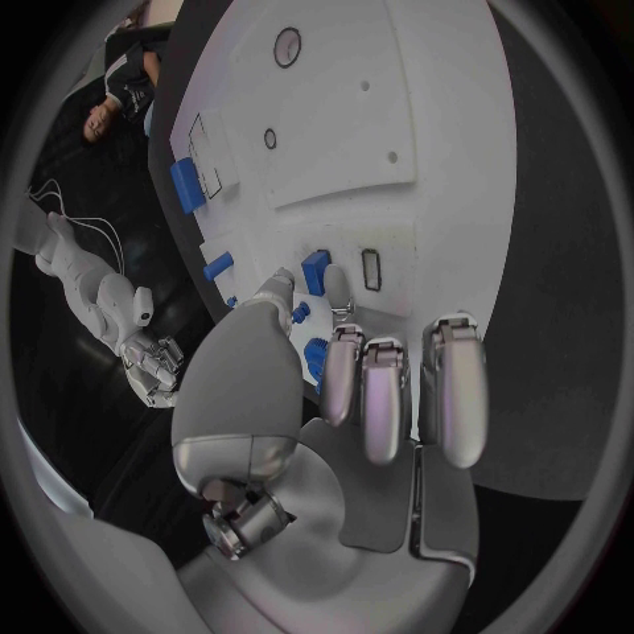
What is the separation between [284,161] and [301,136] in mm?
20

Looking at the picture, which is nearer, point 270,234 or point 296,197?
point 296,197

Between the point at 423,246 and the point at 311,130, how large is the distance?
8.4 centimetres

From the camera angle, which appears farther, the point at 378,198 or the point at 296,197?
the point at 296,197

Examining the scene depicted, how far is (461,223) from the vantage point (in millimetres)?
69

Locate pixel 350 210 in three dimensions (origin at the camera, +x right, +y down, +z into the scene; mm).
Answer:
(19, -54, 104)

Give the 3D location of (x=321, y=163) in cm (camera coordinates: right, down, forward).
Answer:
(0.1, -7.3, 9.0)

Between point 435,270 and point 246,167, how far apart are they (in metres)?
0.165

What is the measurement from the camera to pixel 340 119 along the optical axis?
0.233 ft

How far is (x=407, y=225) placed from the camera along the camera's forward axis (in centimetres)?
8.2

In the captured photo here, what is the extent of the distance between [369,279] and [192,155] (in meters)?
0.235

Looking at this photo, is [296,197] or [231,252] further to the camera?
[231,252]

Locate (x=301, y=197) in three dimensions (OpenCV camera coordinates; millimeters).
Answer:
(-12, -65, 110)

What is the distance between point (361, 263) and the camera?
0.110m

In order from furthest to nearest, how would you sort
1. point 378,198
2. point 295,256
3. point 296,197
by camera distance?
point 295,256 → point 296,197 → point 378,198

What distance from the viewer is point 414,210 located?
3.22 inches

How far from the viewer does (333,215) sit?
112 millimetres

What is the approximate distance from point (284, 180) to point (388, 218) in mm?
74

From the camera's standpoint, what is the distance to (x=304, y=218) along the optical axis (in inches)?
5.01

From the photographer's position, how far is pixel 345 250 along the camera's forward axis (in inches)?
4.41

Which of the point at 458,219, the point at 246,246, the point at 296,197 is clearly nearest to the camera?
the point at 458,219

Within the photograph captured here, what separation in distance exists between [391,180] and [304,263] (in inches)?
2.64

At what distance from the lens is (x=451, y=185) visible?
0.064 meters
